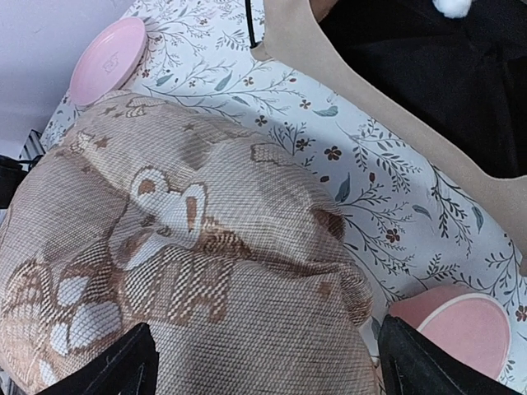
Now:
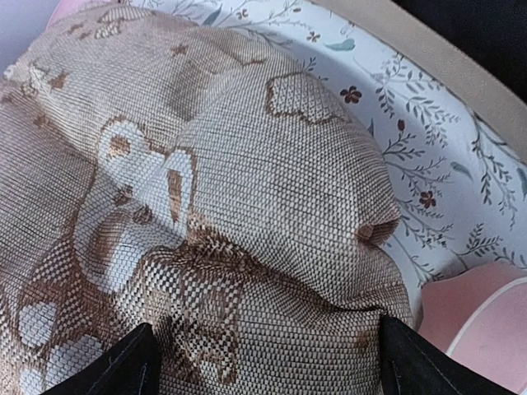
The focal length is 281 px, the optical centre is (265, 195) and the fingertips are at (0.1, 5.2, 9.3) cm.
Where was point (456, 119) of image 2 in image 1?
[418, 170]
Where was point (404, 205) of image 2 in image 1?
[373, 240]
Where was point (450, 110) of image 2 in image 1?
[413, 163]
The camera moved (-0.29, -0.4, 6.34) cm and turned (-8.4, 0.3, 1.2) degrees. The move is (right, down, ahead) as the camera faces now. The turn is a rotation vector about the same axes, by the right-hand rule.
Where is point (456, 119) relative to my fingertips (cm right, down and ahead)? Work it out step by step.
Same point in image 1: (418, 170)
Lens distortion: too large to triangulate
Depth by eye ≈ 18.8 cm
Right of the camera ≈ 15.7 cm
Down from the camera ≈ -6.3 cm
From the fingertips = (right, down, depth) - fingertips = (15.7, -6.3, 18.8) - (0.1, 5.2, 9.3) = (15.6, -11.5, 9.5) cm
Between the fingers? no
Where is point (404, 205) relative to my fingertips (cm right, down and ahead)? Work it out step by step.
Same point in image 1: (373, 240)
Lens distortion: too large to triangulate
Depth by eye ≈ 19.9 cm
Right of the camera ≈ 10.8 cm
Down from the camera ≈ 0.7 cm
From the fingertips = (right, down, depth) - fingertips = (10.8, 0.7, 19.9) - (0.1, 5.2, 9.3) = (10.7, -4.5, 10.6) cm
Between the fingers? no
